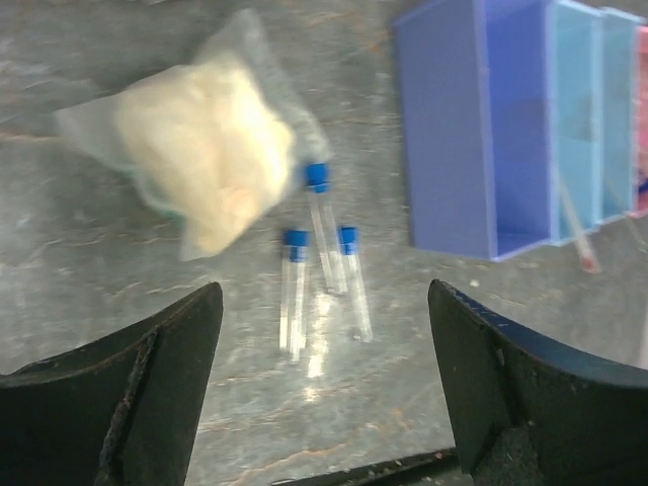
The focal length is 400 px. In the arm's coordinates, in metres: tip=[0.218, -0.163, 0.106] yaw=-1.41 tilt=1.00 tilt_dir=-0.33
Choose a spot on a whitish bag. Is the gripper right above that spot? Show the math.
Whitish bag: pixel (213, 136)
Going straight down, the gripper lands at: (230, 272)
Gap right in the picture ≈ -0.019 m
Gap up in the picture ≈ 0.069 m
Picture right, in the arm's axes = (cos(yaw), sin(yaw)) = (cos(-1.41), sin(-1.41)) = (0.160, -0.987)
Picture up, in the arm's axes = (-sin(yaw), cos(yaw)) = (0.987, 0.160)
Move = gap right · picture right + gap up · picture up = -0.019 · (0.160, -0.987) + 0.069 · (0.987, 0.160) = (0.065, 0.030) m
New position = tip + move = (0.218, -0.163) + (0.065, 0.030) = (0.283, -0.133) m
Distance to move = √(0.065² + 0.030²) = 0.072 m
Lined up (within 0.02 m)? 0.072 ≥ 0.02, so no
